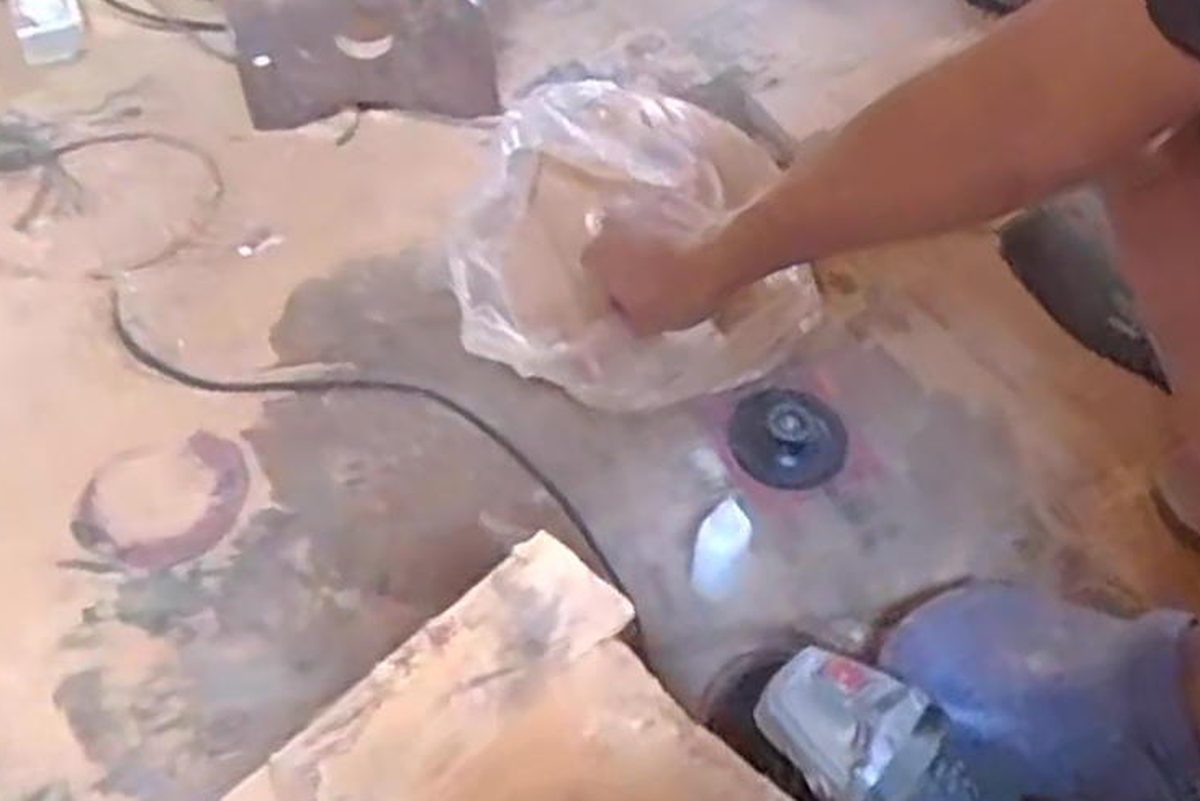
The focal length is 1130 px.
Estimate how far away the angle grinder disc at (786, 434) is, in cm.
79.7
